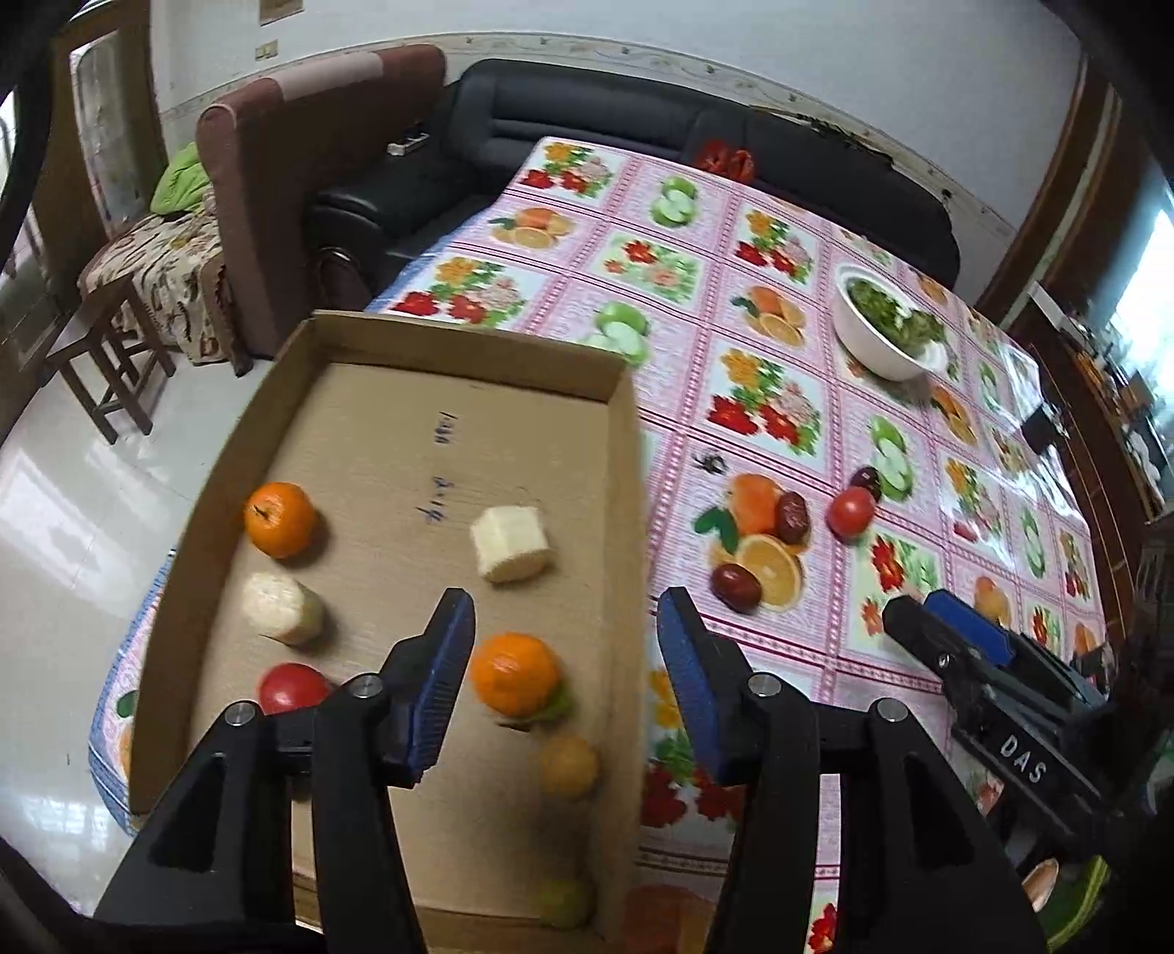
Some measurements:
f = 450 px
Q: Which direction, right or left as seen in the image, should the orange seen at (515, 674) be nudged to get it farther from the red tomato seen at (287, 687)?
A: right
Q: Counting the red tomato seen at (287, 687) and the pale cylinder chunk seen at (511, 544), how many lie further left in the image than the pale cylinder chunk: none or one?
A: one
